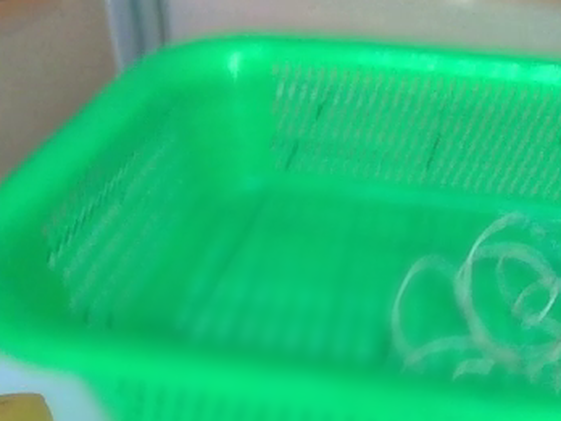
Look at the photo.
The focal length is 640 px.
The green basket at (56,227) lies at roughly 27.1 centimetres from the camera.
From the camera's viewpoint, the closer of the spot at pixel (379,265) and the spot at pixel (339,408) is the spot at pixel (339,408).
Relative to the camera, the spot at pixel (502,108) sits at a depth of 37.1 centimetres.
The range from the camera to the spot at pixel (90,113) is 30.9 centimetres.
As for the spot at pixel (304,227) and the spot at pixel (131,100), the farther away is the spot at pixel (304,227).
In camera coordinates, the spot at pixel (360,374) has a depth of 18.0 centimetres.
